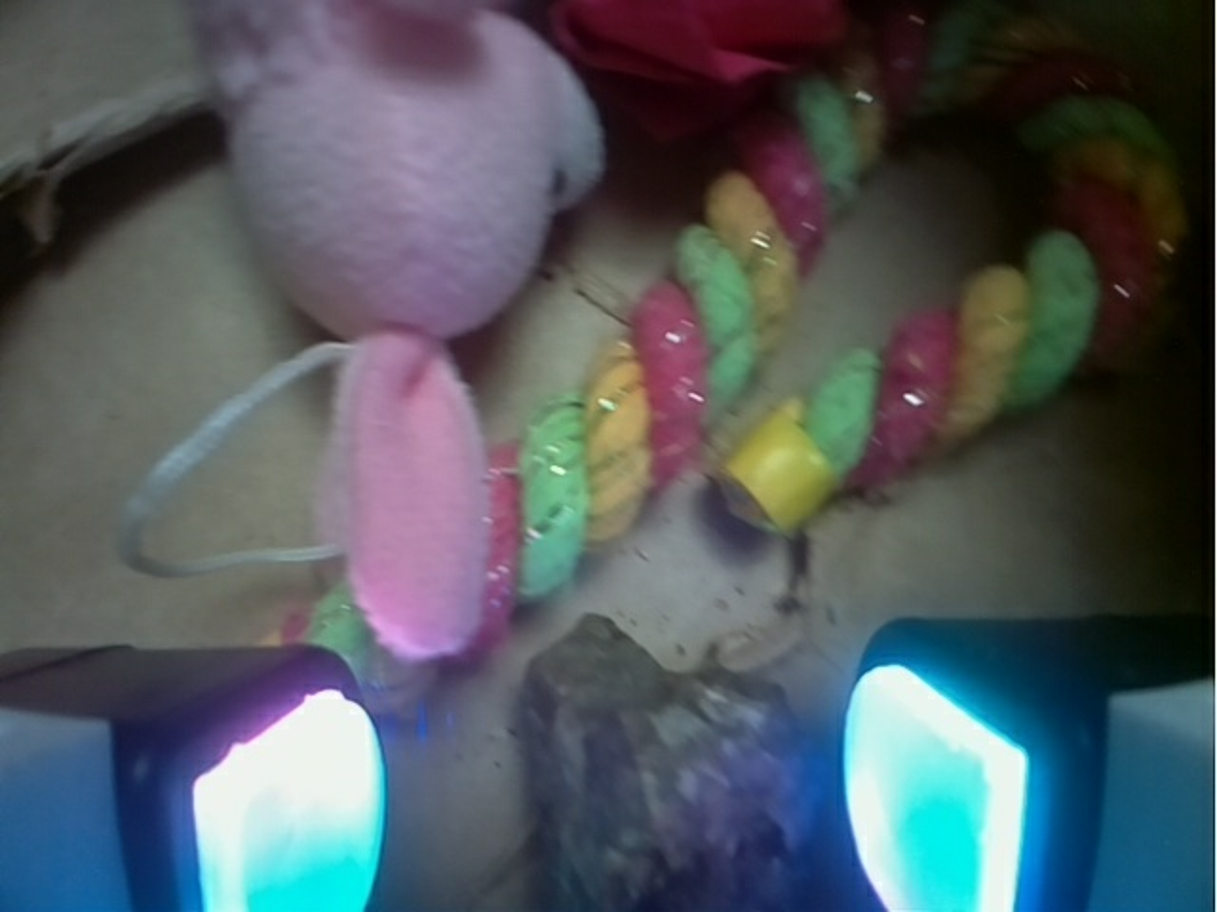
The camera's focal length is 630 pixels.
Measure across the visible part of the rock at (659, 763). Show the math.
Real size ≈ 3.2 cm
Opposite edges: (529, 763), (818, 763)
Size in pixels = 818 − 529 = 289 px
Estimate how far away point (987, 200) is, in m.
0.097
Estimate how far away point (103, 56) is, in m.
0.083
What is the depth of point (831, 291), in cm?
9.4
